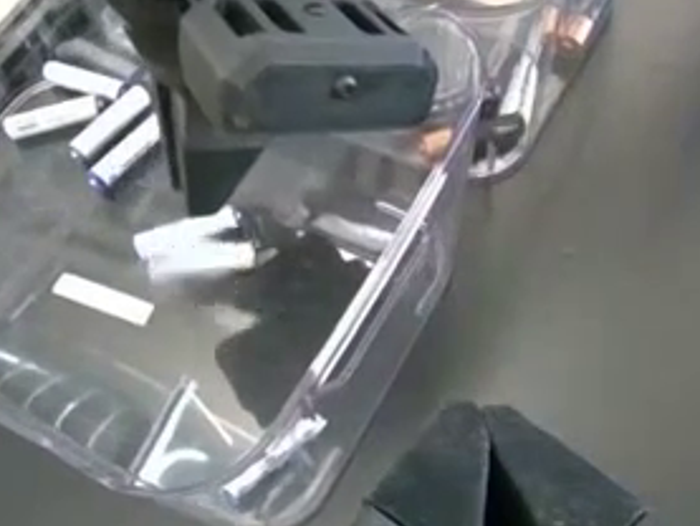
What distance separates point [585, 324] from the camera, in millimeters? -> 313 mm
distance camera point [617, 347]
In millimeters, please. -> 306 mm
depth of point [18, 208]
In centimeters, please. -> 37.8 cm
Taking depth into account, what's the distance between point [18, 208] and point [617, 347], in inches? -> 10.5 in
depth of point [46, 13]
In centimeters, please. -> 41.7 cm
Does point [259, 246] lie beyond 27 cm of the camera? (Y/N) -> Y
